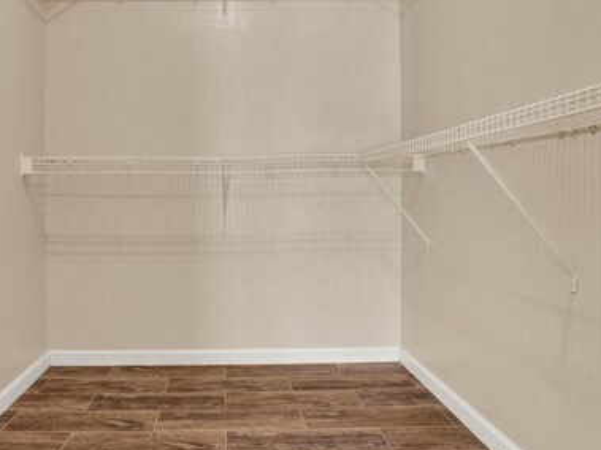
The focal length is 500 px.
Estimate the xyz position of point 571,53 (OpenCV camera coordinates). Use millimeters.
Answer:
(740, -480, 1451)

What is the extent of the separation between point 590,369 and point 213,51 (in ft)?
7.02

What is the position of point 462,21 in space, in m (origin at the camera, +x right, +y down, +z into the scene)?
(0.64, -0.83, 2.06)

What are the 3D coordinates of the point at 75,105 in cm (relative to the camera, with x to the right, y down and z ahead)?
(-121, -64, 250)

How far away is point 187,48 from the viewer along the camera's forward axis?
8.43 ft

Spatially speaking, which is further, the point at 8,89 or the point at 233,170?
the point at 233,170

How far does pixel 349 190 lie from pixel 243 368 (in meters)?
1.11

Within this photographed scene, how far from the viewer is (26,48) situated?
220cm

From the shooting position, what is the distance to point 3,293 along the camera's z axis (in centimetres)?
201

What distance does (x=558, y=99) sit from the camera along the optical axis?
3.58ft

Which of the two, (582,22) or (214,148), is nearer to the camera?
(582,22)

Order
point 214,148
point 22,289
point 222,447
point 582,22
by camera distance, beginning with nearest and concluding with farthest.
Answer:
point 582,22
point 222,447
point 22,289
point 214,148

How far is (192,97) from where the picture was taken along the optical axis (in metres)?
2.58

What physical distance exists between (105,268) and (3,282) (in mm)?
616

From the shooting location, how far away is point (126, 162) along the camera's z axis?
8.28 feet

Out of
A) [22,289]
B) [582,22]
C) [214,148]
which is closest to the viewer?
[582,22]

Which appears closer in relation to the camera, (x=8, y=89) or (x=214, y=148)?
(x=8, y=89)

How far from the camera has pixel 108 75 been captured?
252 cm

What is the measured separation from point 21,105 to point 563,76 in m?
2.16

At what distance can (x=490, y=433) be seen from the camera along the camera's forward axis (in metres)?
1.91

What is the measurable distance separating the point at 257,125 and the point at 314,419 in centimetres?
147

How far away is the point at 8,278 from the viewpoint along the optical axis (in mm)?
2058

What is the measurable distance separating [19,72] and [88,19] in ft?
1.82
